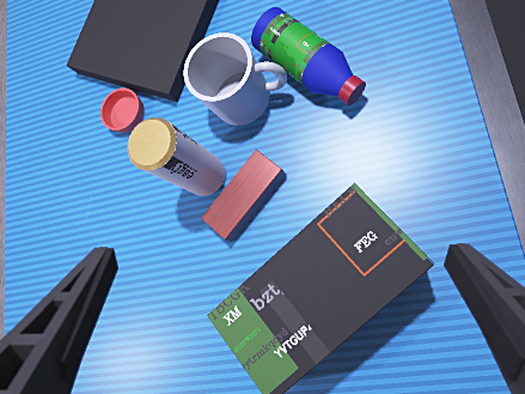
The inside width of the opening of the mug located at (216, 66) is 7.0cm.
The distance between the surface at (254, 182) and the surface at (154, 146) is 12.7cm.
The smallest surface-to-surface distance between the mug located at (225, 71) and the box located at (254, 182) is 4.4cm.
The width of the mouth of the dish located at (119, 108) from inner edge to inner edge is 5.3cm.
